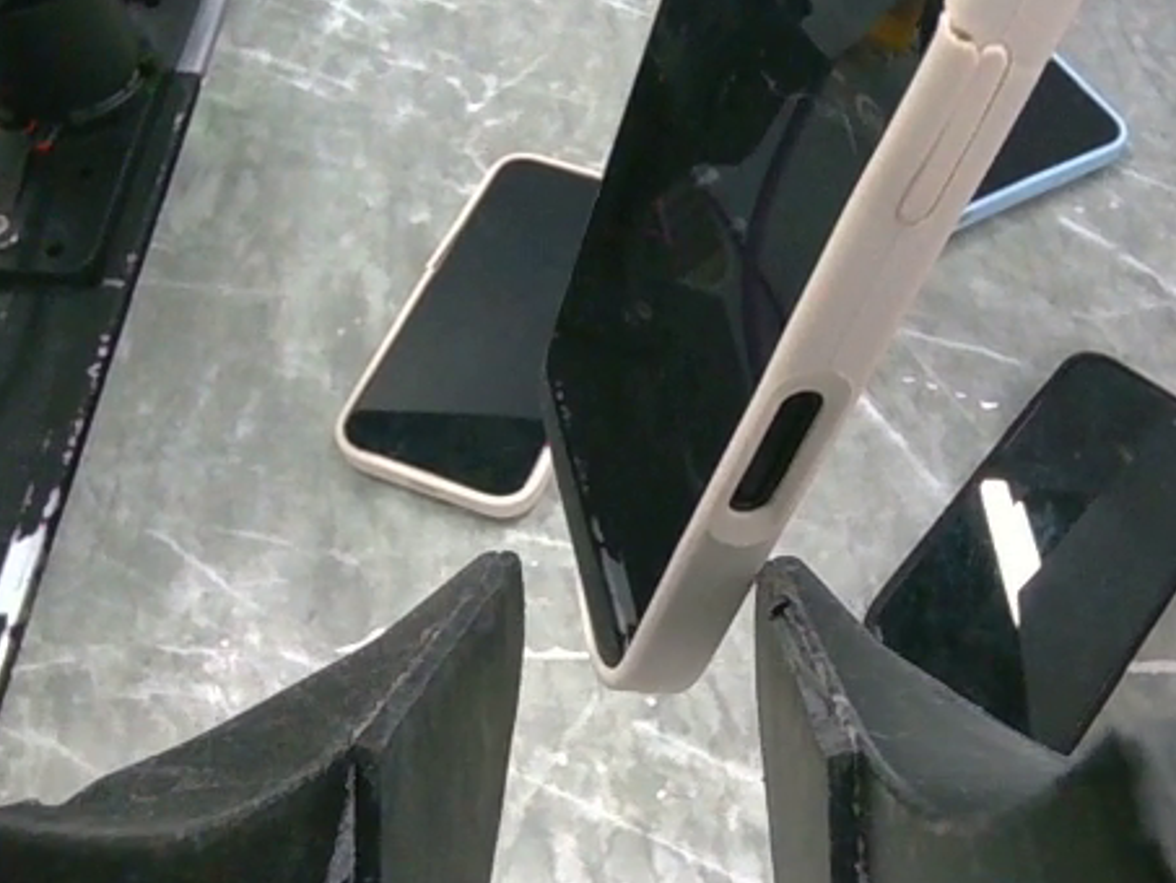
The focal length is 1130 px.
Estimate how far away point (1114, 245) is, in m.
0.459
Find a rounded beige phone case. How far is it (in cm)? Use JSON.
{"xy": [964, 102], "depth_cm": 9.7}
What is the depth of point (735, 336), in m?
0.129
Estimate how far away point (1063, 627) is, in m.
0.364
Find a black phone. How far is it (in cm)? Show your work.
Location: (1016, 609)
Edges: (968, 479), (1164, 608)
Size in pixels = √((1164 - 968)² + (608 - 479)²) = 235 px
Real size ≈ 7.5 cm
Depth = focal length × real size / size in pixels = 1130 × 7.5 / 235 = 36.1 cm
